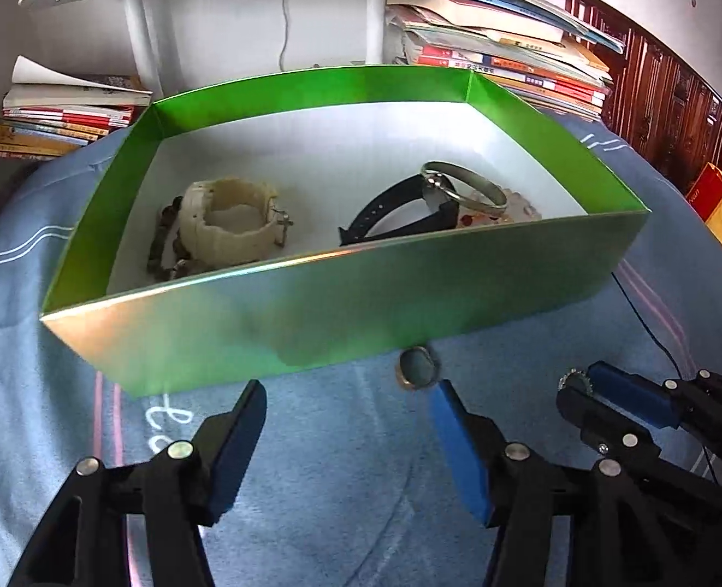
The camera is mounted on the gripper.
From this vantage point, how far off is point x=263, y=313, in millimetres? -> Approx. 106 millimetres
i need the depth for point x=587, y=303
Report lengths in millimetres. -> Approx. 179 millimetres
Who is nearer to the camera, point x=341, y=43 or point x=480, y=412? -> Point x=480, y=412
Which lies at a shorter distance from the camera: point x=280, y=74 or point x=527, y=518? -> Point x=527, y=518
